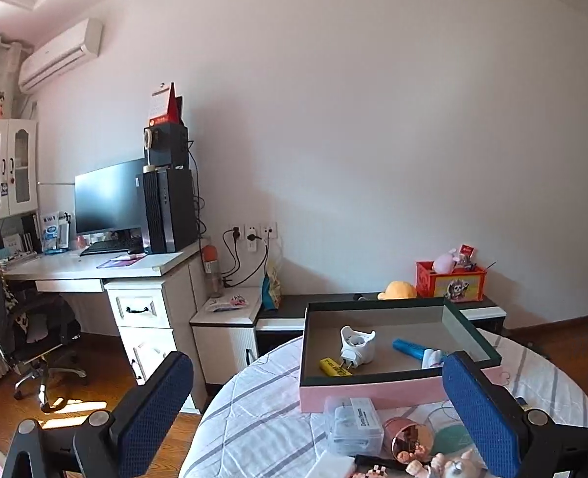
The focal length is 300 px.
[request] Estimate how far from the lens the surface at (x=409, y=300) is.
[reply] Maybe 0.54 m.
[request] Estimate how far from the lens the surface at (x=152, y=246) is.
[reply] Maybe 1.23 m.
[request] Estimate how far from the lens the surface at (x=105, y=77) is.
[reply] Maybe 1.46 m.
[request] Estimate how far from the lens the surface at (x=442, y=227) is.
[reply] Maybe 1.46 m.
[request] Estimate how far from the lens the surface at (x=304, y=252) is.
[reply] Maybe 1.54 m.
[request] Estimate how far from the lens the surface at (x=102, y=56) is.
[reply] Maybe 1.43 m.
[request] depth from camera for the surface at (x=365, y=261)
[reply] Close to 1.52 m.
